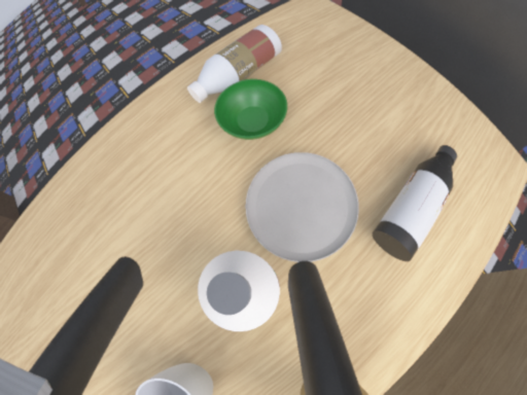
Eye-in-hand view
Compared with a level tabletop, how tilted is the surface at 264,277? 53°
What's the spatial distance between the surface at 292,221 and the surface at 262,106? 170 millimeters
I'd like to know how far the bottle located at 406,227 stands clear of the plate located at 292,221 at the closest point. 22 millimeters
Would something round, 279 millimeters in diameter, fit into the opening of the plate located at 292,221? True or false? false
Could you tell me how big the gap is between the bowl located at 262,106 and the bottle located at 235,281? 143 millimeters
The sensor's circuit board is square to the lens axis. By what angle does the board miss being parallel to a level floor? 17°
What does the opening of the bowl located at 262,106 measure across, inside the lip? 92 millimeters
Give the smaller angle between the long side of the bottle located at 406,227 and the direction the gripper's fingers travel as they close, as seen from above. 48°
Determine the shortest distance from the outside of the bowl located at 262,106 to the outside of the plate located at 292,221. 31 millimeters
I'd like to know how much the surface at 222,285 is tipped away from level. 0°
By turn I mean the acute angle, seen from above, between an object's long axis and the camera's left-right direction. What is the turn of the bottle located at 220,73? 45°
